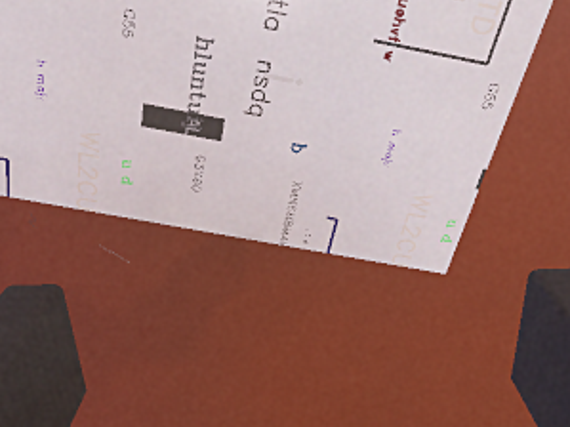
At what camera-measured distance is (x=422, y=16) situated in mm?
135

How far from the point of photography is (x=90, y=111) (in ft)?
0.496

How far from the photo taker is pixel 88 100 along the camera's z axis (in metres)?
0.149

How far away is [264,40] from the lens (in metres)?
0.140

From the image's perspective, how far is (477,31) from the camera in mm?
137

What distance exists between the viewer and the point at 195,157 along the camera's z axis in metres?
0.158

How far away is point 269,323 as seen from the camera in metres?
0.205

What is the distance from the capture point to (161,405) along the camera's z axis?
0.751 ft
